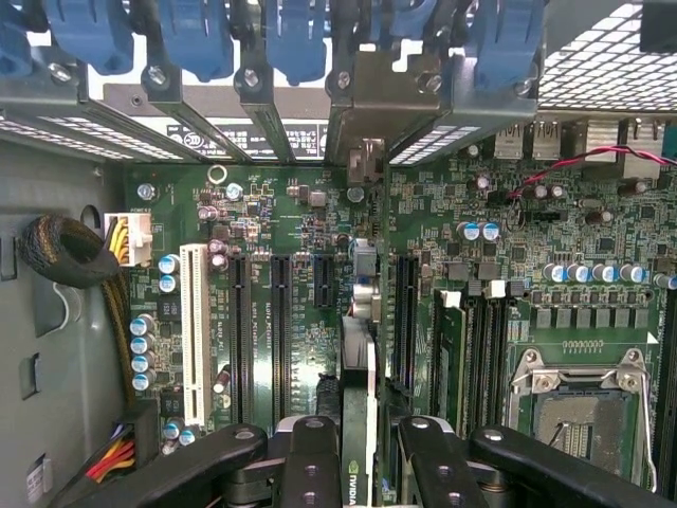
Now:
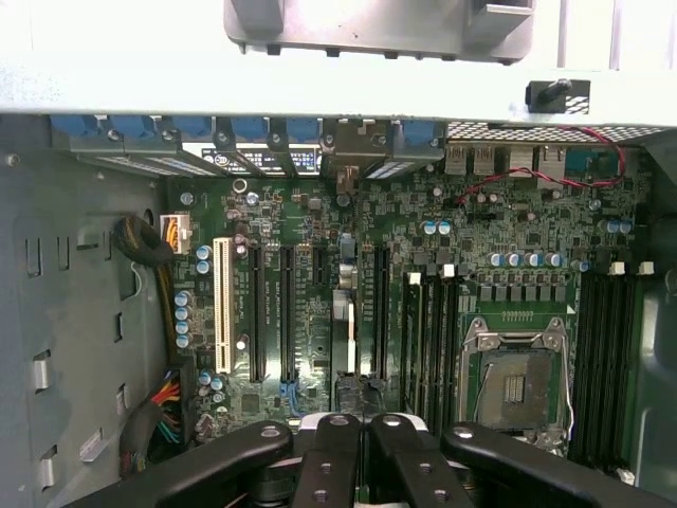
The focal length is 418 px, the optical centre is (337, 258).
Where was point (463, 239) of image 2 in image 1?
[514, 246]
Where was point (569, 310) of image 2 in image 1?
[650, 339]
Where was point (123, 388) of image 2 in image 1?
[42, 462]
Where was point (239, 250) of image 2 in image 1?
[216, 260]
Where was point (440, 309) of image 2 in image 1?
[483, 338]
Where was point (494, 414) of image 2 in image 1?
hidden
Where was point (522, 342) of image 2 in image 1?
[589, 381]
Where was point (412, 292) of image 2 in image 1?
[448, 318]
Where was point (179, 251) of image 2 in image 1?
[131, 262]
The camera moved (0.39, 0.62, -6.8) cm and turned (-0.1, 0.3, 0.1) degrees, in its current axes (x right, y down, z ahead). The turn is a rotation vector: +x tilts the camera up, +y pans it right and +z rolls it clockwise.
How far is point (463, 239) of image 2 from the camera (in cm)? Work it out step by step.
Same point in image 1: (514, 246)
Lens distortion: small
Corrected for the turn = (514, 246) rotated by (0.1, -0.3, -0.1) degrees = (511, 245)
Parallax in x = 511 - 463 = 48 px
Pixels from centre = 511 - 337 = 174 px
Depth = (focal length × move right - pixels from centre × move ahead) / parallax = (418 × 0.39 - 174 × (-6.8)) / 48 = (163.02 - (-1183.2)) / 48 = 1346.22 / 48 = 28.0 cm
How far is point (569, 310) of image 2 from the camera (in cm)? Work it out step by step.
Same point in image 1: (650, 339)
Lens distortion: small
Corrected for the turn = (650, 339) rotated by (0.1, -0.3, -0.1) degrees = (647, 337)
Parallax in x = 647 - 569 = 78 px
Pixels from centre = 647 - 337 = 310 px
Depth = (focal length × move right - pixels from centre × move ahead) / parallax = (418 × 0.39 - 310 × (-6.8)) / 78 = (163.02 - (-2108)) / 78 = 2271.02 / 78 = 29.1 cm
